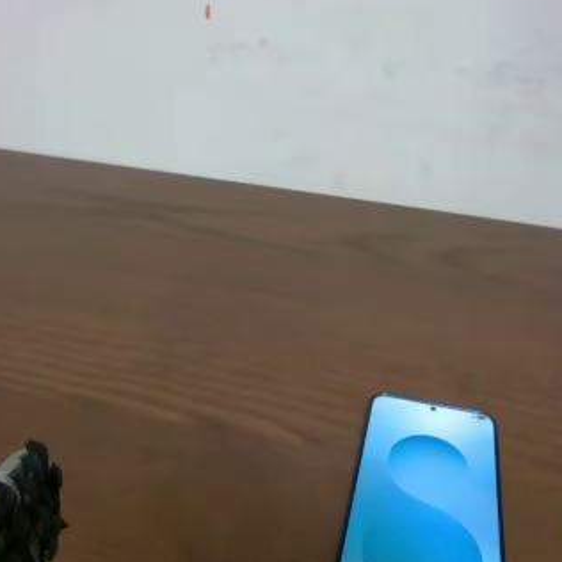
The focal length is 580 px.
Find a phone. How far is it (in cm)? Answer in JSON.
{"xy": [420, 561], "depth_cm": 26.0}
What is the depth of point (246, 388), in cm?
35.7
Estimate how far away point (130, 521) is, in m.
0.273
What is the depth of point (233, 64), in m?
0.564
